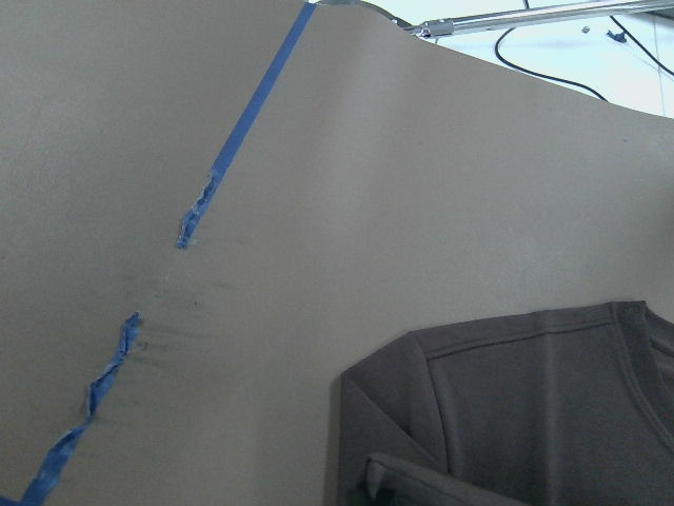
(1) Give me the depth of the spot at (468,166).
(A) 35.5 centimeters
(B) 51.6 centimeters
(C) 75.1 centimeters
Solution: A
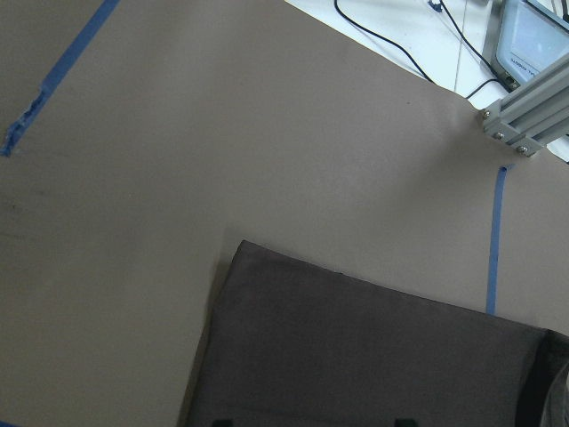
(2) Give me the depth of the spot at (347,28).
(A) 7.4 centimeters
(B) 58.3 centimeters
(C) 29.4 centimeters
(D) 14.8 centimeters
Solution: B
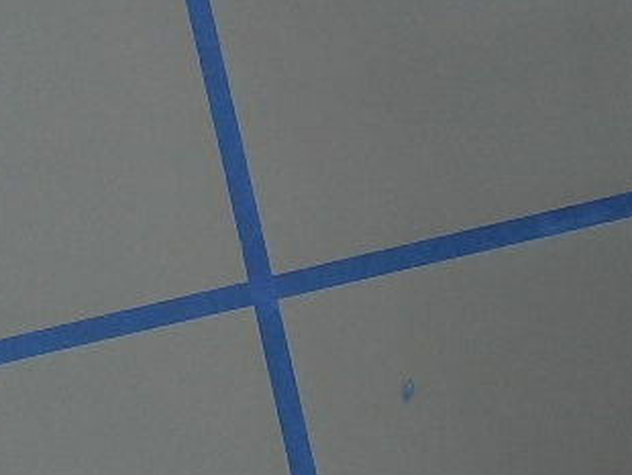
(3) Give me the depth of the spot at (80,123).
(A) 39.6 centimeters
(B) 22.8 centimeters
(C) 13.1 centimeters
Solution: A
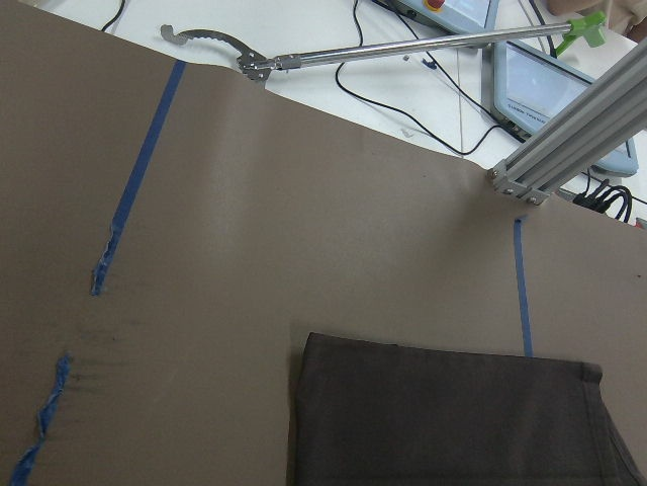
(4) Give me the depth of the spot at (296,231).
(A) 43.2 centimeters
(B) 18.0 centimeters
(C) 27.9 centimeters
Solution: A
